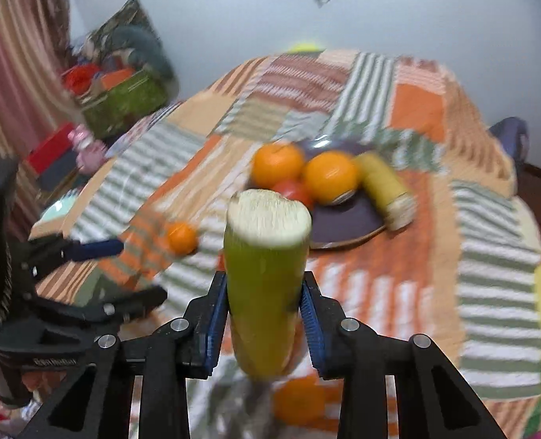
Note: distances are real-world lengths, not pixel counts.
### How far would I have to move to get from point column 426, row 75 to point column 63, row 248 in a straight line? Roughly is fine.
Roughly 72 cm.

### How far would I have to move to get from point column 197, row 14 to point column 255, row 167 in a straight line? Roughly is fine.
Roughly 138 cm.

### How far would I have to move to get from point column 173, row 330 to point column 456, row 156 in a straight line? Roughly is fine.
Roughly 46 cm.

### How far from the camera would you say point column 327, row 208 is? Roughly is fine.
About 27 cm.

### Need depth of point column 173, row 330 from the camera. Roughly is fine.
The camera is 7 cm from point column 173, row 330.

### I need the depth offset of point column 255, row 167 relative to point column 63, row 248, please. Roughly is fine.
Around 14 cm deeper.

